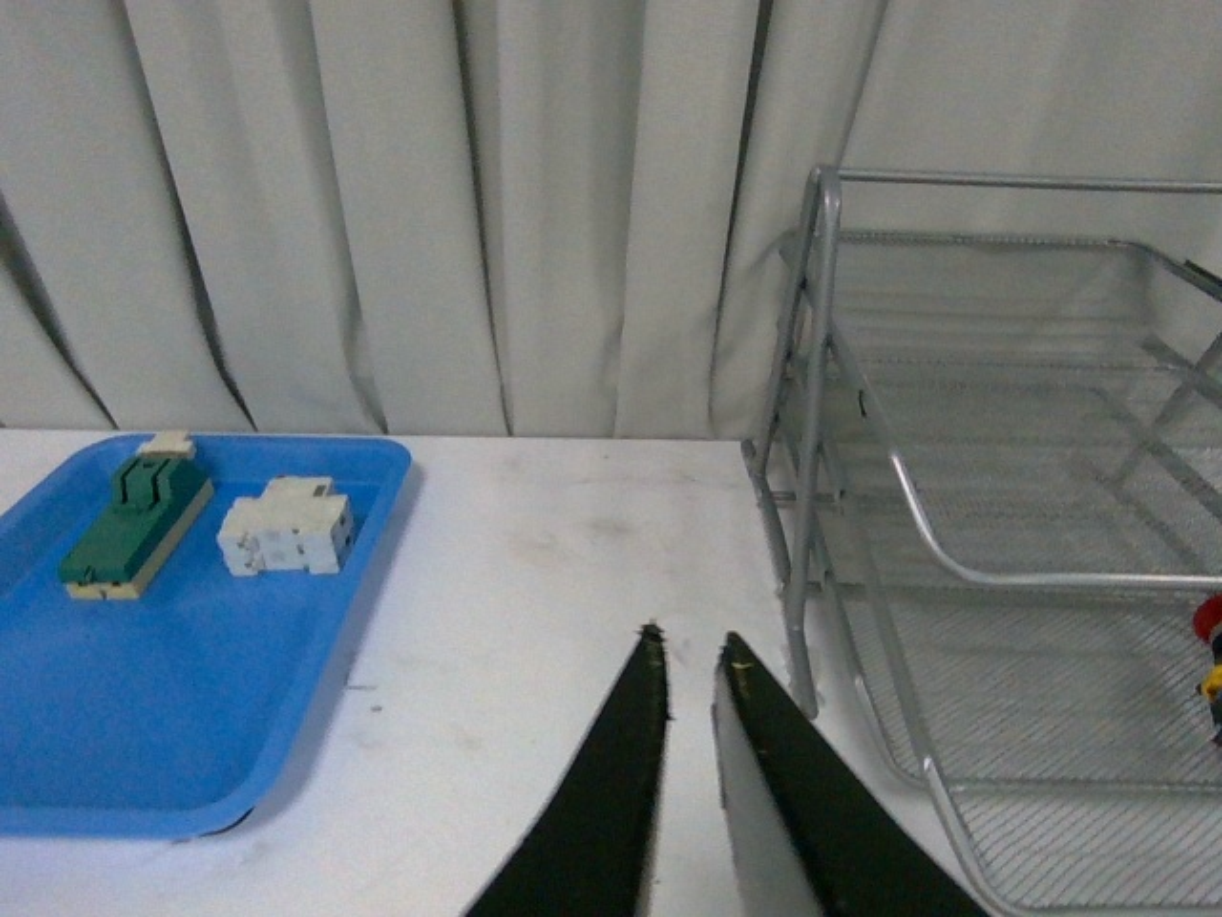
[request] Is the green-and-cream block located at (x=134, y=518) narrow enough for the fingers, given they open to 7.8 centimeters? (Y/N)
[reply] Y
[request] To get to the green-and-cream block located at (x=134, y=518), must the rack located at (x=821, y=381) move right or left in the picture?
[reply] left
